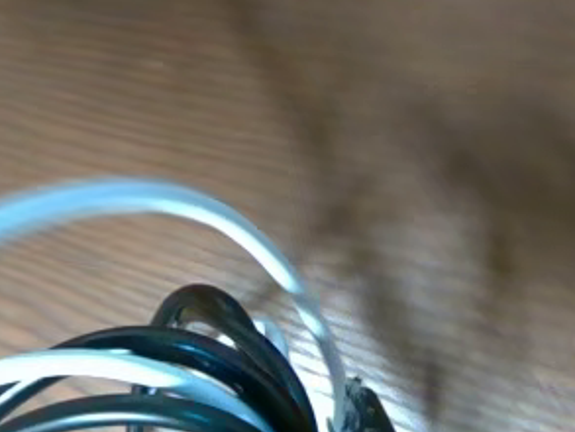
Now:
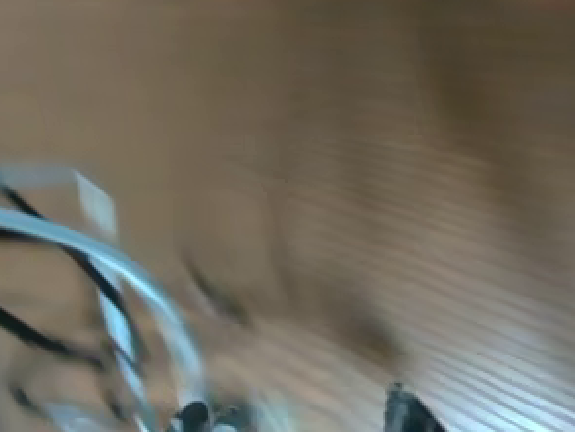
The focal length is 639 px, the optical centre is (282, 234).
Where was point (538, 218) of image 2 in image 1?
[215, 121]
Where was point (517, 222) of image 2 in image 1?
[195, 127]
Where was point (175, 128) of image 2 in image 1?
out of view
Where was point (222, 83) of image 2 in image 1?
out of view
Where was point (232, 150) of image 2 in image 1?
out of view
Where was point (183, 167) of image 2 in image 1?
out of view
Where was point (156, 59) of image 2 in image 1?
out of view
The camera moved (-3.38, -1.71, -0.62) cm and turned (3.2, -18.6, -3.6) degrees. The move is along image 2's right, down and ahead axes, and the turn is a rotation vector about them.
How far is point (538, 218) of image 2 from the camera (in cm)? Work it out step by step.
Match in image 1: (215, 121)
Lens distortion: small
Corrected for the turn = (215, 121) rotated by (-3.2, 18.6, 3.6) degrees = (431, 158)
Parallax in x = 431 − 538 = -107 px
Pixels from centre = 431 − 282 = 149 px
Depth = (focal length × move right − pixels from centre × move ahead) ÷ parallax = (639 × (-3.38) − 149 × (-0.62)) ÷ (-107) = (-2159.82 − (-92.38)) ÷ (-107) = -2067.44 ÷ (-107) = 19.3 cm
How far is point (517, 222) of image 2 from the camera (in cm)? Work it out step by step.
Match in image 1: (195, 127)
Lens distortion: small
Corrected for the turn = (195, 127) rotated by (-3.2, 18.6, 3.6) degrees = (410, 164)
Parallax in x = 410 − 517 = -107 px
Pixels from centre = 410 − 282 = 128 px
Depth = (focal length × move right − pixels from centre × move ahead) ÷ parallax = (639 × (-3.38) − 128 × (-0.62)) ÷ (-107) = (-2159.82 − (-79.36)) ÷ (-107) = -2080.46 ÷ (-107) = 19.4 cm
